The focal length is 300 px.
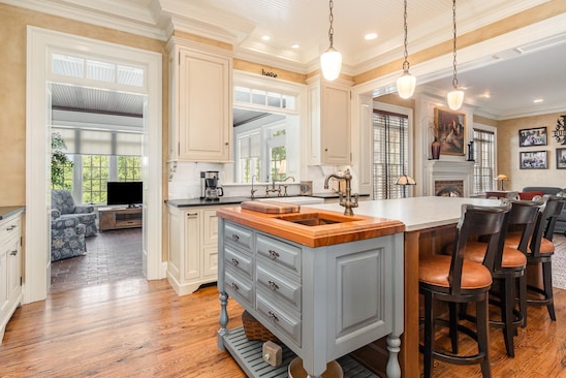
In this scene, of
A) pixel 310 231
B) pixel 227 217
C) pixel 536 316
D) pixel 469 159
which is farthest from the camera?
pixel 469 159

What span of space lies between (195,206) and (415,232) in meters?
2.34

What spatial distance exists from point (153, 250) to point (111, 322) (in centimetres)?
115

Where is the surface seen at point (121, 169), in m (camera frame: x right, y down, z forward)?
(-4.36, -0.52, 8.21)

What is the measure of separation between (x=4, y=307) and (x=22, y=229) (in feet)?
2.93

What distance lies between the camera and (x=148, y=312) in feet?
9.31

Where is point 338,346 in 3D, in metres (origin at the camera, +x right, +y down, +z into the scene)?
(0.25, 0.72, 1.40)

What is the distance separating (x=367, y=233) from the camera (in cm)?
145

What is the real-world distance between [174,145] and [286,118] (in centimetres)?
233

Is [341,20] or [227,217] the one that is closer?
[227,217]

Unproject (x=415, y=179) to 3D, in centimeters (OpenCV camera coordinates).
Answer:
(282, -21, 644)

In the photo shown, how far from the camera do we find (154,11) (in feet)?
11.2

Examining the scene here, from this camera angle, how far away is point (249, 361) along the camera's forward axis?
75.4 inches

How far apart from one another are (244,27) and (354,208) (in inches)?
108

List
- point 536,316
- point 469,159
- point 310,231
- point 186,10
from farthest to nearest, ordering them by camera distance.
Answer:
point 469,159 → point 186,10 → point 536,316 → point 310,231

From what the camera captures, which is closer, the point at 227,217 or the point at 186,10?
the point at 227,217

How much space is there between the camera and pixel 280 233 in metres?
1.49

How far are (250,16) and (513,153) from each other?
8723 millimetres

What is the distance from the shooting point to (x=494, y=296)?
2799 millimetres

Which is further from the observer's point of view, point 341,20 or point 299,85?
point 299,85

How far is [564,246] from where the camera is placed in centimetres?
535

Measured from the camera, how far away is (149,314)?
2795mm

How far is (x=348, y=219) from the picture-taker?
70.1 inches
